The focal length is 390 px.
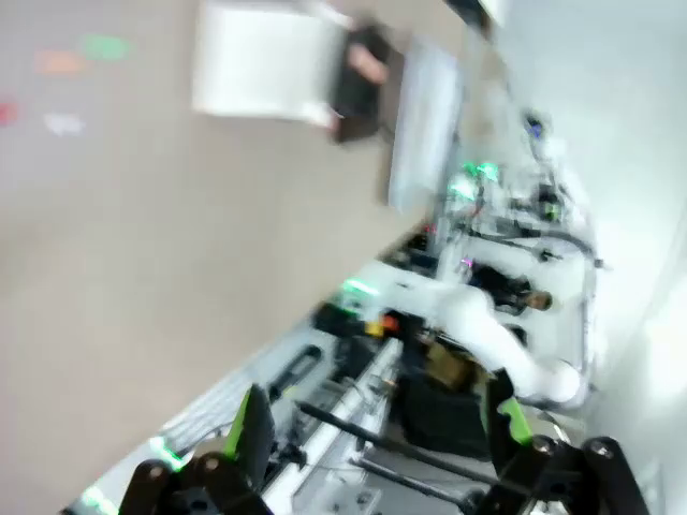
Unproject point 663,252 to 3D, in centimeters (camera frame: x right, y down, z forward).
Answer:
(297.5, -9.9, 275.0)

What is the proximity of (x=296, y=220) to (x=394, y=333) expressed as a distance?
0.915 metres

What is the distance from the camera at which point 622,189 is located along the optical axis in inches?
112.00

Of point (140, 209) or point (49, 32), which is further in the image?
point (140, 209)

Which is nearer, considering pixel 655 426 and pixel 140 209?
pixel 140 209

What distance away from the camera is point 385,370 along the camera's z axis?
4.600 feet

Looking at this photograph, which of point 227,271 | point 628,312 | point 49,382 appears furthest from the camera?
point 628,312

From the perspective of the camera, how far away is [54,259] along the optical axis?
239 mm

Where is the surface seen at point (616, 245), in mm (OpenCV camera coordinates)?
(2552, -170, 3020)

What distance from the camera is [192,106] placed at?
31.0 centimetres

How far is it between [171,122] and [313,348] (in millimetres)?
798

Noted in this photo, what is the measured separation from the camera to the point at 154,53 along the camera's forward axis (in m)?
0.253

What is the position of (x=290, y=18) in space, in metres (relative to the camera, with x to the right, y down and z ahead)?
(-0.048, -0.219, 0.299)

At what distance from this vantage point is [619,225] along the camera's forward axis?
295.4cm

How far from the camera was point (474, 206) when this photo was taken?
2.071m

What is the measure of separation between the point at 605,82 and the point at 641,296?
2033 millimetres

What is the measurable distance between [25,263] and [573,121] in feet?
12.263

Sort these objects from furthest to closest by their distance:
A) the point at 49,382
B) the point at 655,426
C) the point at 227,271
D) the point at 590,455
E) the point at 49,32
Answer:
the point at 655,426 > the point at 227,271 > the point at 49,382 > the point at 49,32 > the point at 590,455

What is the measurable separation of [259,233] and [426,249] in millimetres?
1831

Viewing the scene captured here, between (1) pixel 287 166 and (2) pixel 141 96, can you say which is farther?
(1) pixel 287 166

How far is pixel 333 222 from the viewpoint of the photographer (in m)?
0.621

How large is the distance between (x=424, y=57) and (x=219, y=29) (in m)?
0.551

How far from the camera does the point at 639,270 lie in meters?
2.945
